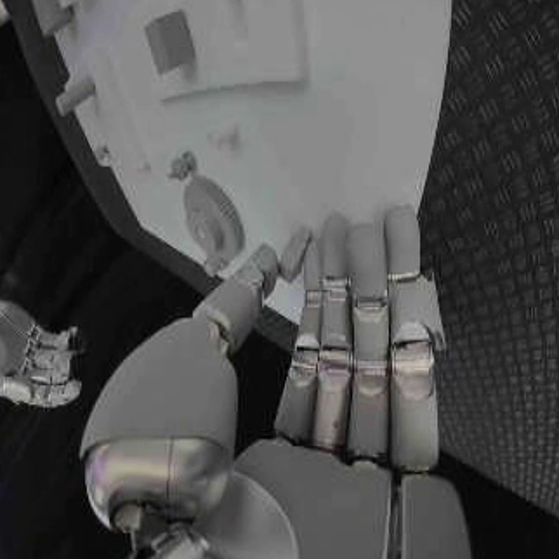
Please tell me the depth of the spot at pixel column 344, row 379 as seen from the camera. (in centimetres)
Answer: The spot at pixel column 344, row 379 sits about 9.1 cm away.
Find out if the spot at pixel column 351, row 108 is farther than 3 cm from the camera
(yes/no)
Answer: yes
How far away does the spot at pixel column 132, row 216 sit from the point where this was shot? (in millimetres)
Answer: Looks like 387 mm.
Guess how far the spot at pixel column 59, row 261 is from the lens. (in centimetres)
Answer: Looks like 92.6 cm.
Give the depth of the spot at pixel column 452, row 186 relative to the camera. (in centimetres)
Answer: About 7.9 cm from the camera.
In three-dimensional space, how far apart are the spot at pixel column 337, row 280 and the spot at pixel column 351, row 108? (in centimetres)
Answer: Best guess: 6.1 cm.
